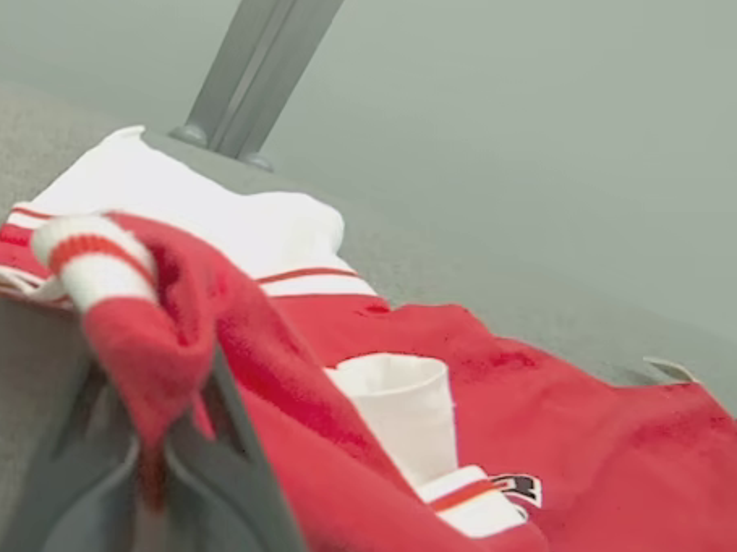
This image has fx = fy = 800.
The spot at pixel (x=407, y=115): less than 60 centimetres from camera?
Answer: Nope.
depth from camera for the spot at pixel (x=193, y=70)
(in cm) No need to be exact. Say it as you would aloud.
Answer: Seventy-two centimetres.
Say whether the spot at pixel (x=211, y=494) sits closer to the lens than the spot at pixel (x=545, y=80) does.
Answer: Yep.
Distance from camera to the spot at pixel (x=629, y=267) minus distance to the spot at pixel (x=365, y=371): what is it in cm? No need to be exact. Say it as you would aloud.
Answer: Seventy centimetres.
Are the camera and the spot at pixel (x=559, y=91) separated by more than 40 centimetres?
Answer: Yep.
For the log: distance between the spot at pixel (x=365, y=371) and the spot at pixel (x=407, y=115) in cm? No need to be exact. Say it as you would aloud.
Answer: Fifty-four centimetres.
